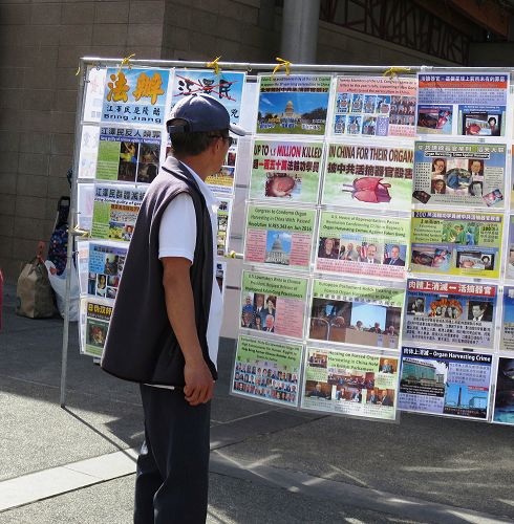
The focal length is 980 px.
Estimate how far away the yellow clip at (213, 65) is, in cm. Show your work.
Edges: (217, 56), (217, 74)
Physical size ~ 11.0 cm
Apparent size = 74 - 56 = 18 px
Distance from the camera = focal length * physical size / apparent size = 980 * 11.0 / 18 = 598.9 cm
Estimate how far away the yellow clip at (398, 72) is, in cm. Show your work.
Edges: (383, 74), (410, 68)
Physical size ~ 16.0 cm
Apparent size = sqrt((410 - 383)**2 + (74 - 68)**2) = 28 px
Distance from the camera = focal length * physical size / apparent size = 980 * 16.0 / 28 = 560.0 cm
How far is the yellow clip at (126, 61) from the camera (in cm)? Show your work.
Edges: (119, 67), (135, 54)
Physical size ~ 14.0 cm
Apparent size = sqrt((135 - 119)**2 + (67 - 54)**2) = 21 px
Distance from the camera = focal length * physical size / apparent size = 980 * 14.0 / 21 = 653.3 cm
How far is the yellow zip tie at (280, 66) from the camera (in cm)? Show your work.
Edges: (272, 70), (290, 70)
Physical size ~ 10.8 cm
Apparent size = 290 - 272 = 18 px
Distance from the camera = focal length * physical size / apparent size = 980 * 10.8 / 18 = 588.0 cm
